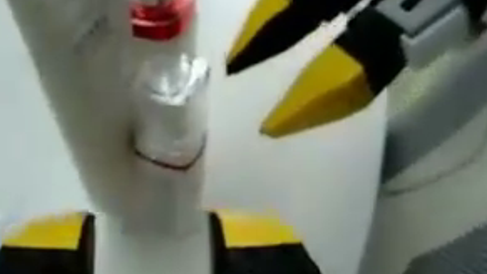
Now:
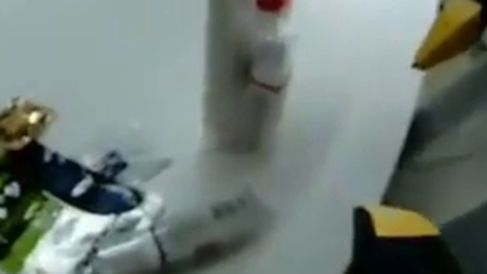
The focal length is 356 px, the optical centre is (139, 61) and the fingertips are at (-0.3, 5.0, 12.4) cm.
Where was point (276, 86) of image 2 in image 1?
[185, 163]
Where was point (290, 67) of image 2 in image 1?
[201, 124]
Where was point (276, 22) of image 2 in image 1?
[174, 59]
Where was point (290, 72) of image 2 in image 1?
[202, 132]
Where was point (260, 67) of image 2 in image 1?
[153, 134]
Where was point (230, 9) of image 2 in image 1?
[72, 47]
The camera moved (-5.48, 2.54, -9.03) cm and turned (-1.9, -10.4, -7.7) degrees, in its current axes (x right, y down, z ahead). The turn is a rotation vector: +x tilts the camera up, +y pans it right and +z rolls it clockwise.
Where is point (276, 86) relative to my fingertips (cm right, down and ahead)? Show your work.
Same point in image 1: (185, 163)
Lens distortion: small
With the camera's turn undone = (185, 163) rotated by (1.9, 10.4, 7.7) degrees = (238, 164)
Shift in y = 164 − 86 = 78 px
Pixels from centre = 164 − 61 = 103 px
Depth = (focal length × move down − pixels from centre × move ahead) / shift = (356 × 2.54 − 103 × (-9.03)) / 78 = (904.24 − (-930.09)) / 78 = 1834.33 / 78 = 23.5 cm
Right of the camera ≈ 9.6 cm
Down from the camera ≈ 1.7 cm
Offset = (right, down, depth) − fingertips = (9.6, 1.7, 23.5) − (-0.3, 5.0, 12.4) = (9.9, -3.3, 11.1) cm
If I closed now, would that point be between the fingertips? no
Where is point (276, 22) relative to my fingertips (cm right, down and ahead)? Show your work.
Same point in image 1: (174, 59)
Lens distortion: too large to triangulate
Depth ≈ 23.4 cm
Right of the camera ≈ 9.5 cm
Down from the camera ≈ -2.7 cm
Offset = (right, down, depth) − fingertips = (9.5, -2.7, 23.4) − (-0.3, 5.0, 12.4) = (9.8, -7.7, 11.0) cm
If I closed now, would that point be between the fingertips? no
